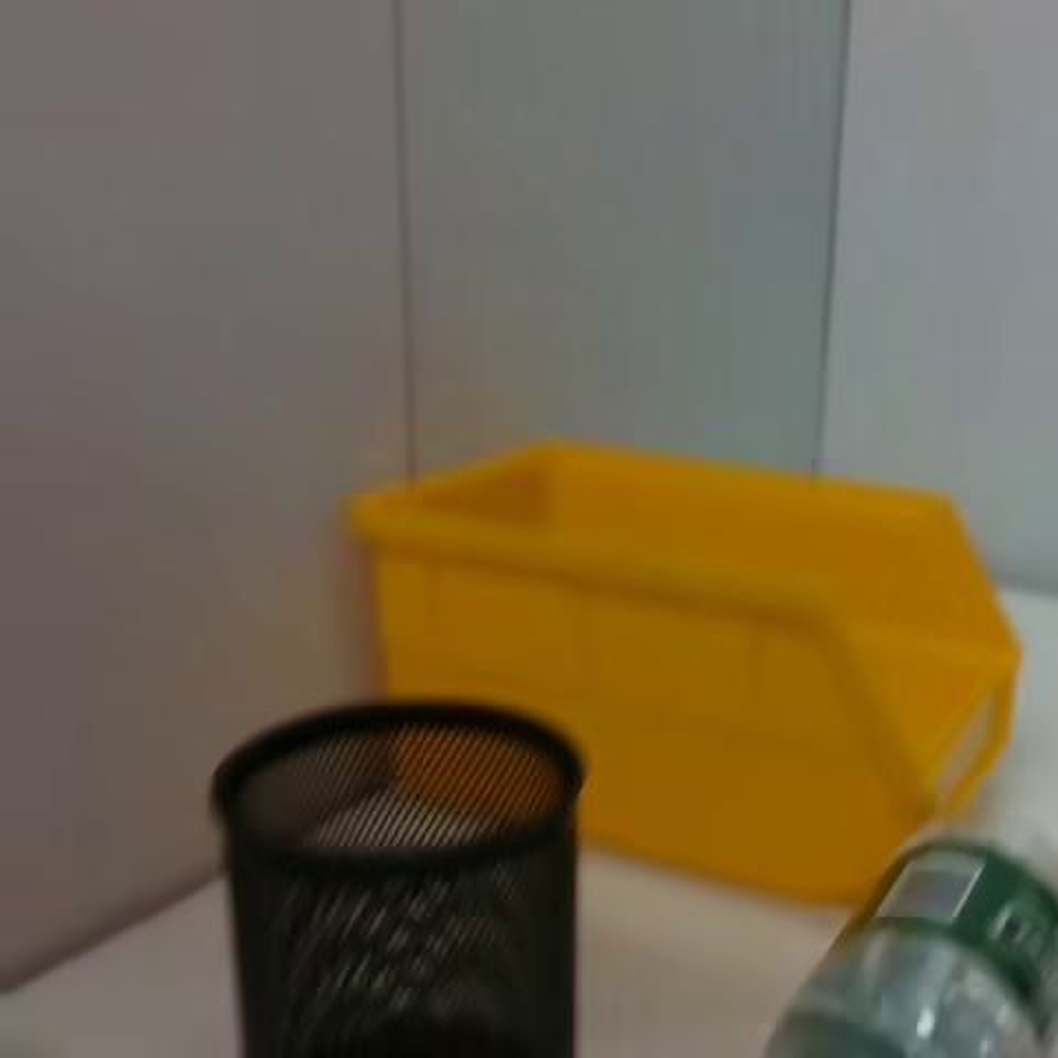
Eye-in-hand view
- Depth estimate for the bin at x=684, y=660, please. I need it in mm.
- Looks like 438 mm.
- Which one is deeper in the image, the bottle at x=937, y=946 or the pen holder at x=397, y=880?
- The bottle is the more distant one.
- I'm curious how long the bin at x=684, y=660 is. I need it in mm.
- Estimated 243 mm.
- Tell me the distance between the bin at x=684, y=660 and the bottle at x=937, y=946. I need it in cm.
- roughly 14.0 cm
